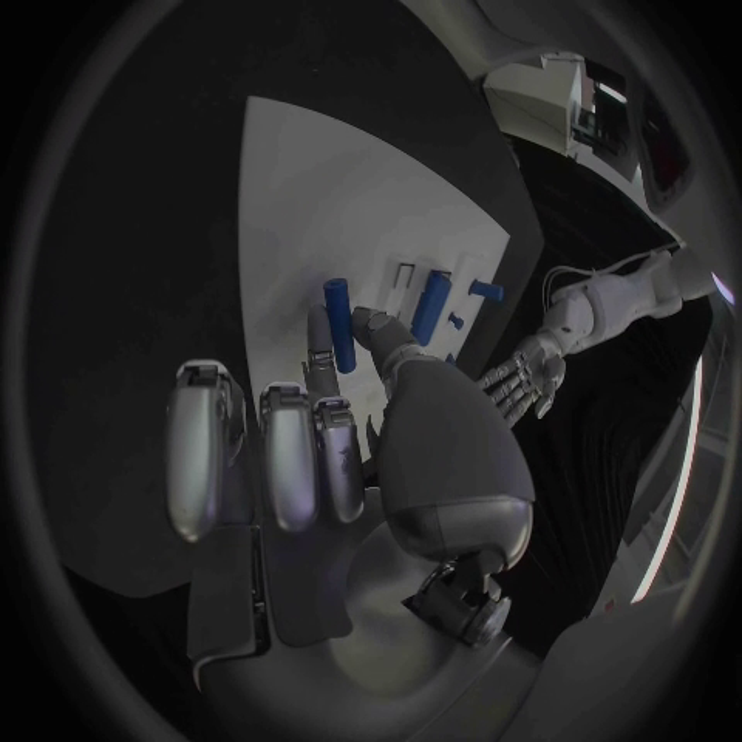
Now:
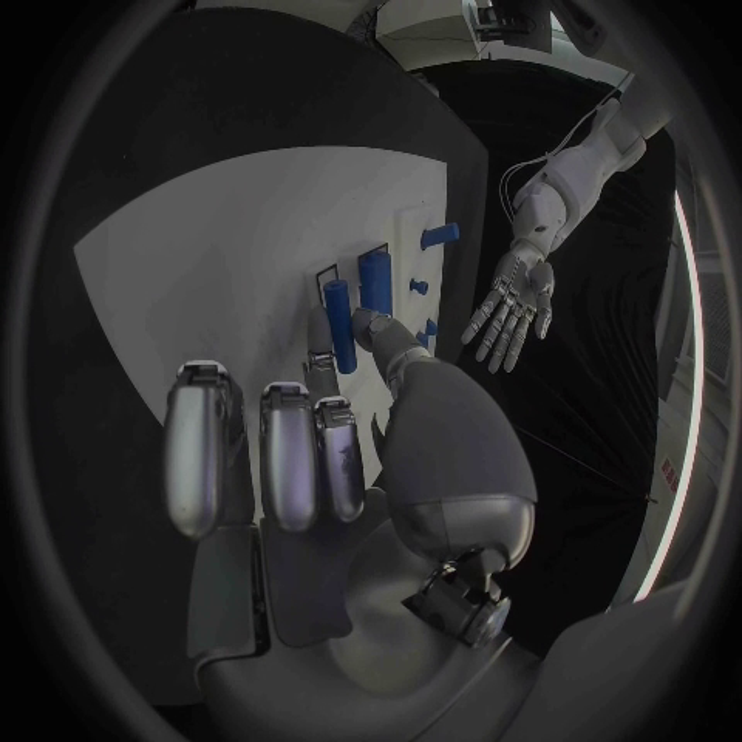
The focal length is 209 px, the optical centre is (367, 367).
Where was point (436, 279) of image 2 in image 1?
[470, 322]
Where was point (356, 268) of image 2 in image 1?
[426, 278]
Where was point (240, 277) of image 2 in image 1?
[349, 230]
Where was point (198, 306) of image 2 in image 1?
[314, 230]
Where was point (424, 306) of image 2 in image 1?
[454, 339]
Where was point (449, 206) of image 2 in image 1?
[498, 270]
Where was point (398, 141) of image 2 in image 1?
[482, 199]
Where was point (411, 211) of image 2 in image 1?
[472, 258]
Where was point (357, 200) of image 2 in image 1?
[441, 228]
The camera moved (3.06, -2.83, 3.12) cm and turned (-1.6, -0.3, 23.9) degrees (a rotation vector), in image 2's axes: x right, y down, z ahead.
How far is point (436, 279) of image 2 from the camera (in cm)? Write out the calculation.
Match in image 1: (470, 322)
Lens distortion: too large to triangulate
Depth ≈ 32.8 cm
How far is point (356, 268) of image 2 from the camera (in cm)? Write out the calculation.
Match in image 1: (426, 278)
Lens distortion: too large to triangulate
Depth ≈ 16.0 cm
